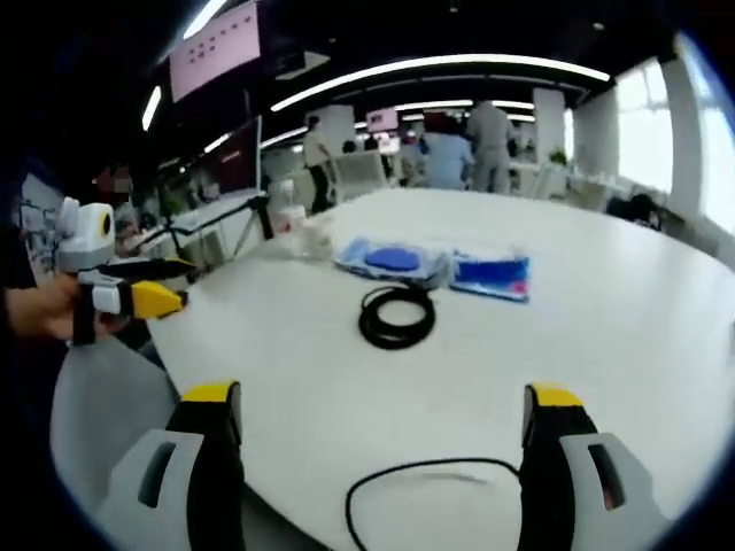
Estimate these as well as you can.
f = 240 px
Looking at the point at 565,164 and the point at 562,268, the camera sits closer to the point at 562,268.
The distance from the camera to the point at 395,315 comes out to 33.7 cm.
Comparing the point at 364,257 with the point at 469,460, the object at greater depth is the point at 364,257.
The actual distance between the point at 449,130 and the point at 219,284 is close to 299.7 cm.
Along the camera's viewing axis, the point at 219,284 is 48.5 cm out.
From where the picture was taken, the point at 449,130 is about 249.1 cm away.
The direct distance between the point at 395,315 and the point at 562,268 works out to 35.5 cm.
